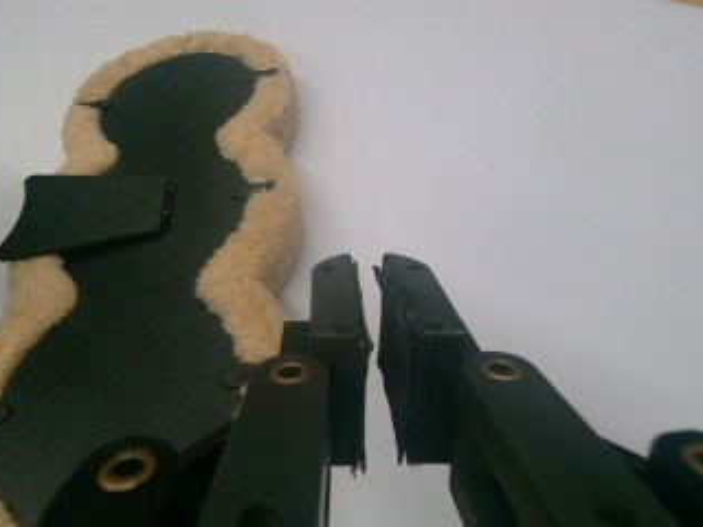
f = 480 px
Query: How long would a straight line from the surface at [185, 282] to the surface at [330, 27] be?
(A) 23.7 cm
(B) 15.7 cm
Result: (A)
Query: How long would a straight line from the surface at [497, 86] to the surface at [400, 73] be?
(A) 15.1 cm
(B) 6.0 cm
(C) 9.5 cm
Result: (B)
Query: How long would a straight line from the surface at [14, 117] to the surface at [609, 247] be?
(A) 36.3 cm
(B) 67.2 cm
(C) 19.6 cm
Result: (A)
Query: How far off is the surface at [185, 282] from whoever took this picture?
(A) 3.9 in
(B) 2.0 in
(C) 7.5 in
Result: (C)
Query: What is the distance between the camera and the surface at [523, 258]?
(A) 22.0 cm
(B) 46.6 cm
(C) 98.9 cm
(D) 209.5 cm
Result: (A)
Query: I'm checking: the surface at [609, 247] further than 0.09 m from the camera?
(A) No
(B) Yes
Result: (B)
